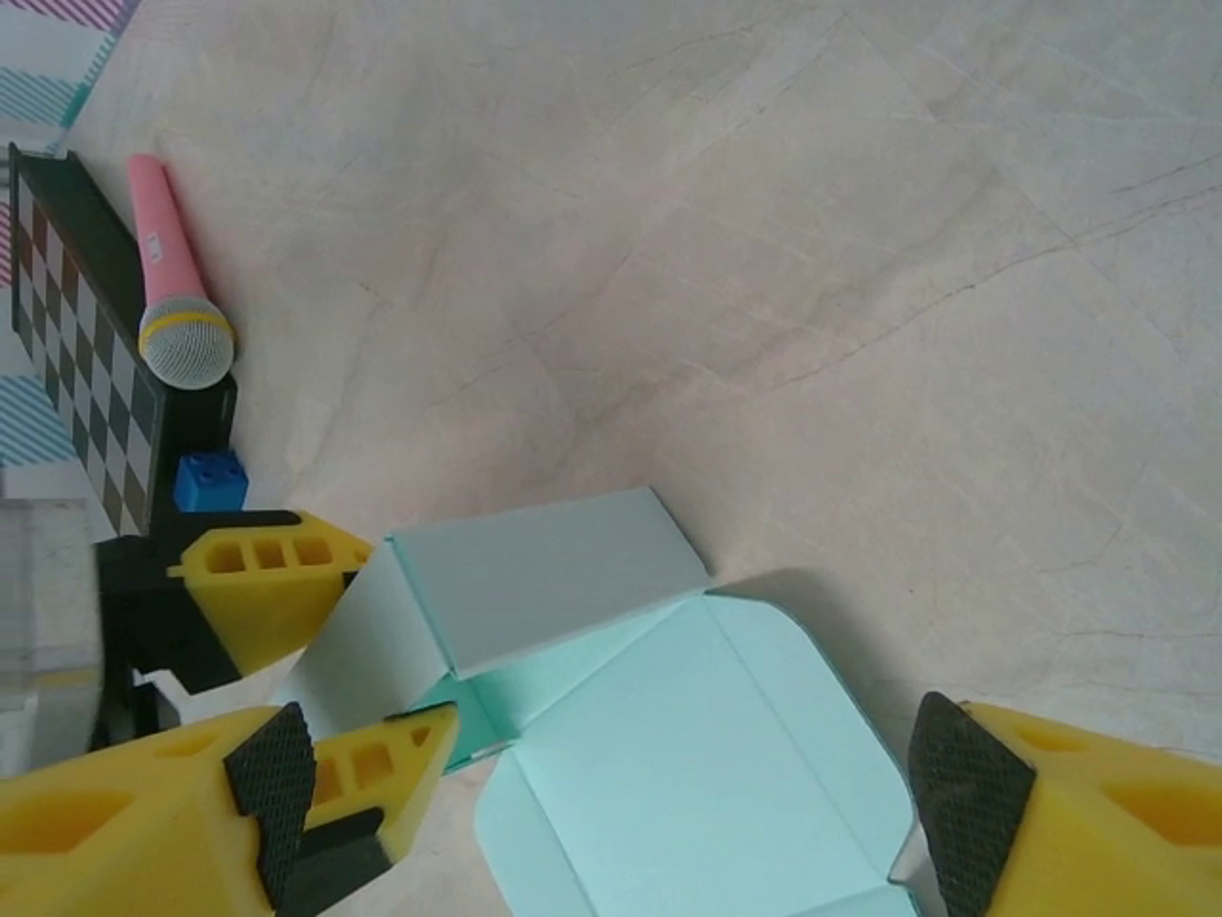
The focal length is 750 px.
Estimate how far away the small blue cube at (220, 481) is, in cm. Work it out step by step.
Actual span ≈ 4.4 cm
Opposite edges: (176, 481), (247, 481)
Apparent span = 247 − 176 = 71 px
Depth = focal length × actual span ÷ apparent span = 750 × 4.4 ÷ 71 = 46.5 cm
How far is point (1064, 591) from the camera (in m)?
0.18
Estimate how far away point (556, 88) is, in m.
0.27
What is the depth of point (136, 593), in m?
0.19
